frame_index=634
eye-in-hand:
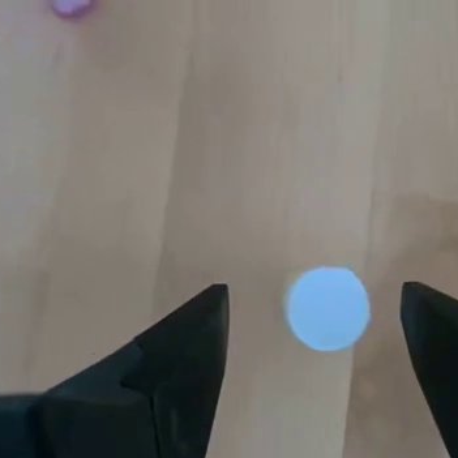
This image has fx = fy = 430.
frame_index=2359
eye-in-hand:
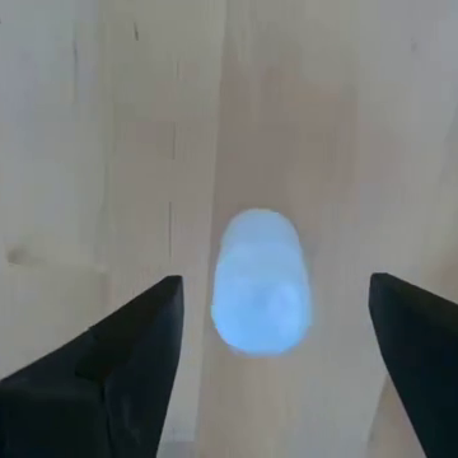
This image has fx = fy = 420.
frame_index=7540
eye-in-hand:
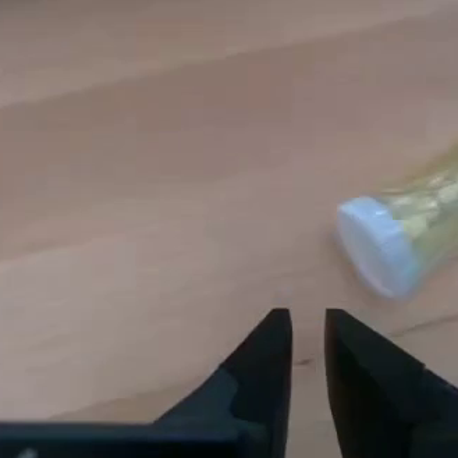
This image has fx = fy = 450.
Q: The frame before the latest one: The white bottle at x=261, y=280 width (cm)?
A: 3.1
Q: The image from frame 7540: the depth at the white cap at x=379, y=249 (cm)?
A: 12.0
